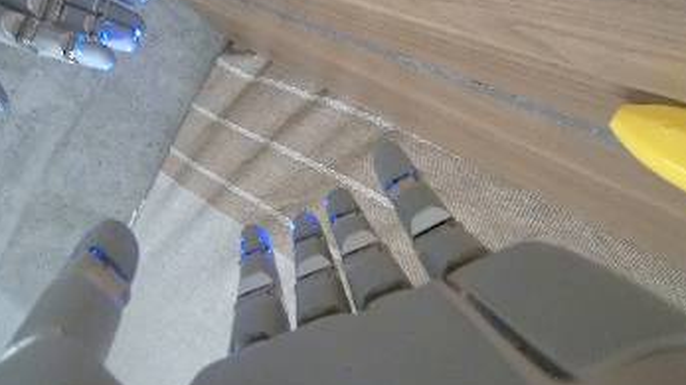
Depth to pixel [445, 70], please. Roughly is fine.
40 cm
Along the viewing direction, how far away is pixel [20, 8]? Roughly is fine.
26 cm
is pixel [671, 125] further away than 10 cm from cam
yes
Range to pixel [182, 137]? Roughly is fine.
103 cm
